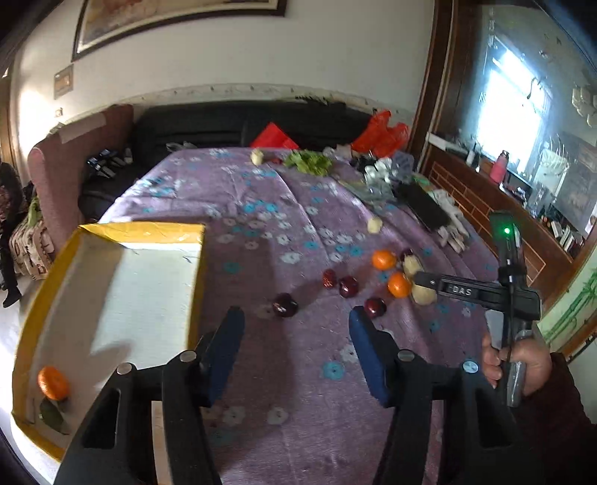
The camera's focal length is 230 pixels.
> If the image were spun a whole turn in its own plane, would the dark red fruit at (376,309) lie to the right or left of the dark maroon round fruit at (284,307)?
right
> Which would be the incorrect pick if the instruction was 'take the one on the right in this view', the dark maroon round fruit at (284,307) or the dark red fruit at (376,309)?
the dark maroon round fruit
